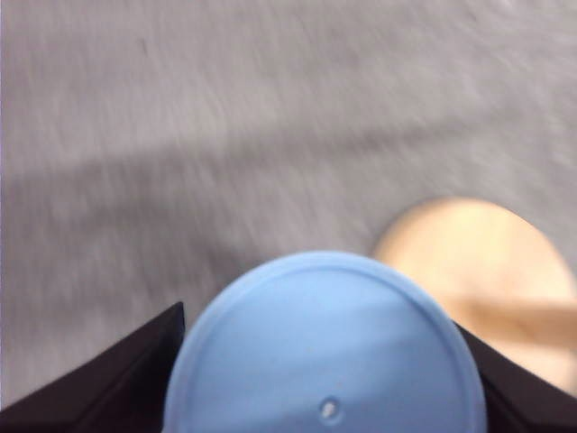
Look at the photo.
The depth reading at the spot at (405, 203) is 0.248 m.
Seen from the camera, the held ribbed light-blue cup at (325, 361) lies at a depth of 0.073 m.
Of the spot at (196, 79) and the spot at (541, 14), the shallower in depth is the spot at (196, 79).
